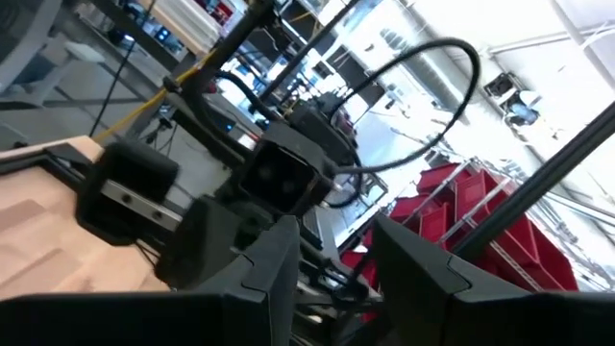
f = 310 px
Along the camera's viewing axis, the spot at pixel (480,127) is 371.9 cm out.
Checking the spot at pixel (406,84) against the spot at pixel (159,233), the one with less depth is the spot at pixel (159,233).
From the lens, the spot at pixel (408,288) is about 7.6 cm away.
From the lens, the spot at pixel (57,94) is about 227.4 cm away.
